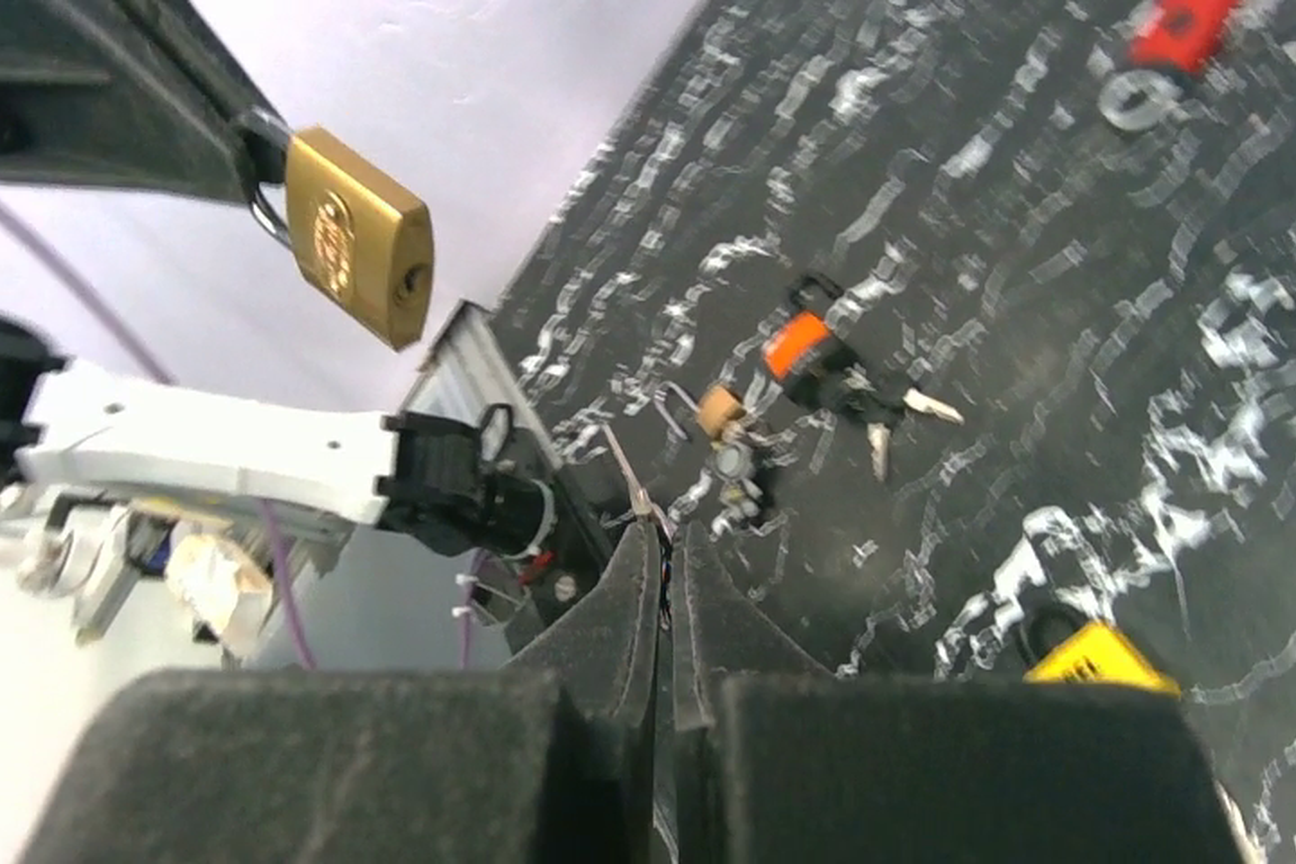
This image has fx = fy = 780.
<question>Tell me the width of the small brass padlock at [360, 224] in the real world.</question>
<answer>Approximately 3.6 centimeters.</answer>
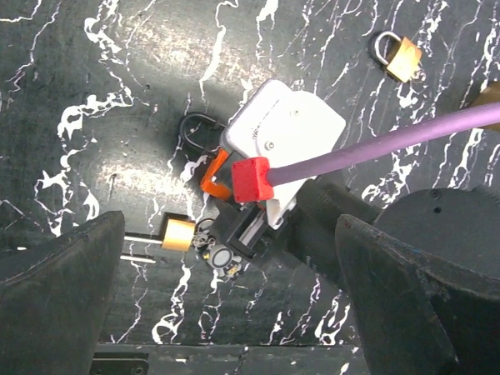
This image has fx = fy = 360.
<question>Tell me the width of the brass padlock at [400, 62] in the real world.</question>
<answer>Approximately 3.6 centimeters.</answer>
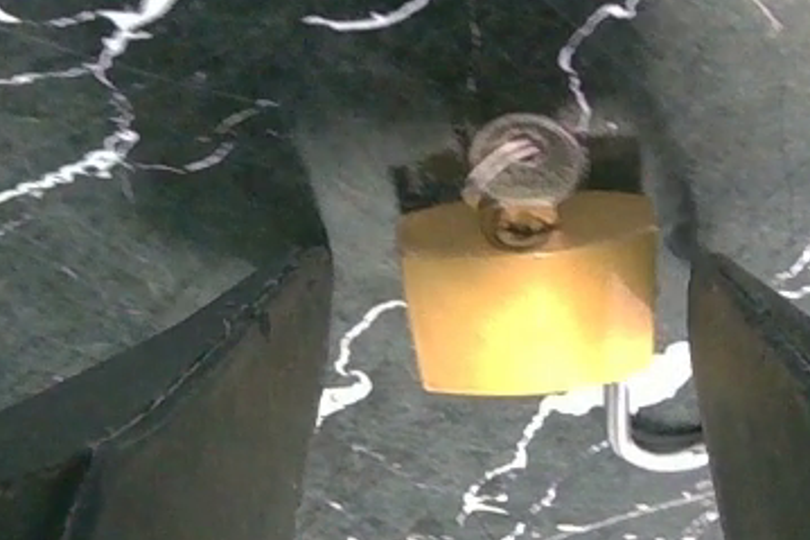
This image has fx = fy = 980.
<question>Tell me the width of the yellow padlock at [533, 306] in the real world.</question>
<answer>Approximately 3.7 centimeters.</answer>
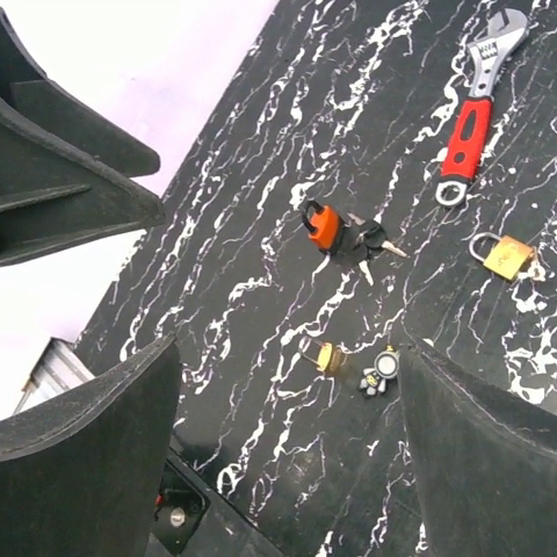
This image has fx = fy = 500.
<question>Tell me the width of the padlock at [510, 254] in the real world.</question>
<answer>Approximately 3.6 centimeters.</answer>
